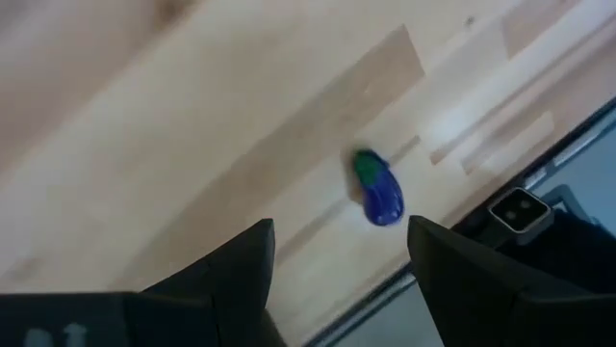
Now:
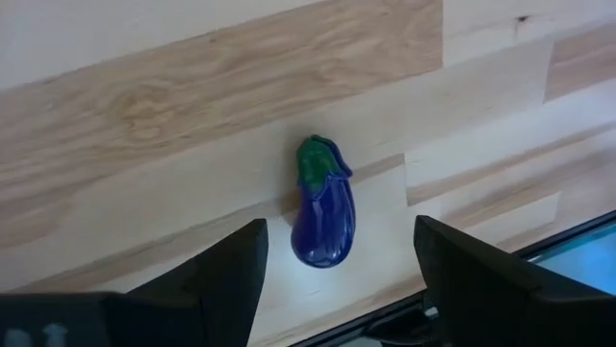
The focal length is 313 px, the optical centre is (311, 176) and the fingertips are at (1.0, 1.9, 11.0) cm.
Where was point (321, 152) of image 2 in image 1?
[368, 162]
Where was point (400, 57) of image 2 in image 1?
[396, 82]
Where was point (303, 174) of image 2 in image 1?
[361, 177]
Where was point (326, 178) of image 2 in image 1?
[376, 176]
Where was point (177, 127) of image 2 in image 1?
[281, 178]
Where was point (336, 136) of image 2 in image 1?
[372, 144]
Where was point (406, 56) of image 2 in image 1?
[400, 80]
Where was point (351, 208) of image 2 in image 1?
[395, 183]
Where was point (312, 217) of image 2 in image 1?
[374, 198]
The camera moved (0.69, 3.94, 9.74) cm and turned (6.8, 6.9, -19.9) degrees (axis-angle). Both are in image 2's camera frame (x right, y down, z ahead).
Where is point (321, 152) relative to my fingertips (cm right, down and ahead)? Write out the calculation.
Match in image 1: (368, 162)
Lens distortion: small
Corrected for the turn = (368, 162) rotated by (-6.8, -6.9, 19.9) degrees = (326, 212)
Parallax in y = 212 - 152 = 60 px
Pixels from centre = 212 - 176 = 36 px
Depth = (focal length × move down - pixels from centre × move ahead) / parallax = (313 × 3.94 - 36 × 9.74) / 60 = (1233.22 - 350.64) / 60 = 882.58 / 60 = 14.7 cm
Right of the camera = (x - centre x) × depth / focal length = (321 - 311) × 14.7 / 313 = 0.5 cm
Down from the camera = (y - centre y) × depth / focal length = (152 - 176) × 14.7 / 313 = -1.1 cm
From the fingertips = (right, down, depth) - fingertips = (0.5, -1.1, 14.7) - (1.0, 1.9, 11.0) = (-0.5, -3.0, 3.7) cm
Would closing now pinch that exact spot? no
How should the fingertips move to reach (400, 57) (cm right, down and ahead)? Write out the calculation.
Match in image 1: (396, 82)
Lens distortion: small
Corrected for the turn = (396, 82) rotated by (-6.8, -6.9, 19.9) degrees = (375, 149)
Parallax in y = 149 - 57 = 92 px
Pixels from centre = 149 - 176 = -27 px
Depth = (focal length × move down - pixels from centre × move ahead) / parallax = (313 × 3.94 - (-27) × 9.74) / 92 = (1233.22 - (-262.98)) / 92 = 1496.2 / 92 = 16.3 cm
Right of the camera = (x - centre x) × depth / focal length = (400 - 311) × 16.3 / 313 = 4.6 cm
Down from the camera = (y - centre y) × depth / focal length = (57 - 176) × 16.3 / 313 = -6.2 cm
From the fingertips = (right, down, depth) - fingertips = (4.6, -6.2, 16.3) - (1.0, 1.9, 11.0) = (3.6, -8.1, 5.3) cm
Would closing now pinch that exact spot? no
